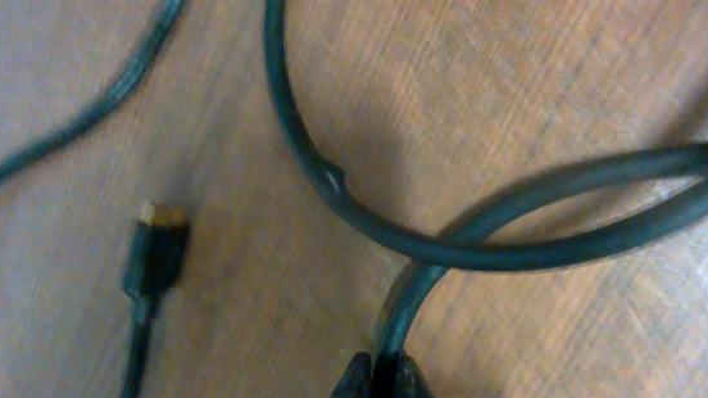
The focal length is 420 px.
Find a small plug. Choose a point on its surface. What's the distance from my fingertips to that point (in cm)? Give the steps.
Where the fingertips would meet: at (386, 382), depth ≈ 9.5 cm
Small plug: at (162, 230), depth ≈ 12.0 cm
Forward = object depth − fingertip depth = 12.0 − 9.5 = 2.5 cm
Right of the fingertips ≈ -6.5 cm
Down from the fingertips ≈ -3.5 cm
Straight-line distance = √(forward² + right² + down²) = √(2.5² + (-6.5)² + (-3.5)²) = 7.8 cm
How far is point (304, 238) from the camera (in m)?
0.109
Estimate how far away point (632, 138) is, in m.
0.080
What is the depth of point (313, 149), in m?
0.107
